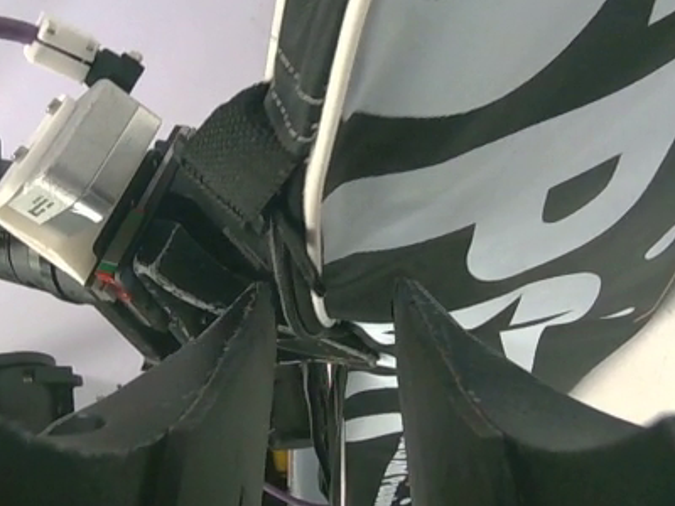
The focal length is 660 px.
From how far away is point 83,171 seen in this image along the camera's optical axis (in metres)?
0.21

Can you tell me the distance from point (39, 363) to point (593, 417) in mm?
558

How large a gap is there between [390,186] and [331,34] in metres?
0.05

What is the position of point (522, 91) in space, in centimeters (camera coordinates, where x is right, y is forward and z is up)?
(3.9, 13.6, 3.4)

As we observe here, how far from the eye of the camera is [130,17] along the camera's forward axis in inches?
31.15

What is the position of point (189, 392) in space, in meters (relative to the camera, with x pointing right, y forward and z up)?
(-0.019, 0.087, -0.018)

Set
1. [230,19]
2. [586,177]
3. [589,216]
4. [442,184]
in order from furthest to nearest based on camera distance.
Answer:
[230,19] → [589,216] → [586,177] → [442,184]

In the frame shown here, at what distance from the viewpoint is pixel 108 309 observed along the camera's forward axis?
27.0 cm

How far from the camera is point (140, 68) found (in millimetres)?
224

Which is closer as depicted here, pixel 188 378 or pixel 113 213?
pixel 188 378

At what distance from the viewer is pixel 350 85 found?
0.373ft

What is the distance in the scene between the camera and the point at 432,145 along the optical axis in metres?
0.14

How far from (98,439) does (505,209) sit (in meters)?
0.13

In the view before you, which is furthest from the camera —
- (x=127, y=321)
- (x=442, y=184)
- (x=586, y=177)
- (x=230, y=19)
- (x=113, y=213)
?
(x=230, y=19)

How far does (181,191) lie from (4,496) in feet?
0.74

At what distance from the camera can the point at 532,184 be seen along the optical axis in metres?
0.17

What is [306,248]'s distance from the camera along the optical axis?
0.15m

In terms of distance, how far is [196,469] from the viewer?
0.08 meters

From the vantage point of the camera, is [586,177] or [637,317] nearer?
[586,177]

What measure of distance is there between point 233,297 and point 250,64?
65.8 cm

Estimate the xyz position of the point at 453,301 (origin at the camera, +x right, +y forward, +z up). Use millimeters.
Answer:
(37, 210, -15)

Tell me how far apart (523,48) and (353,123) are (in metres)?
0.04
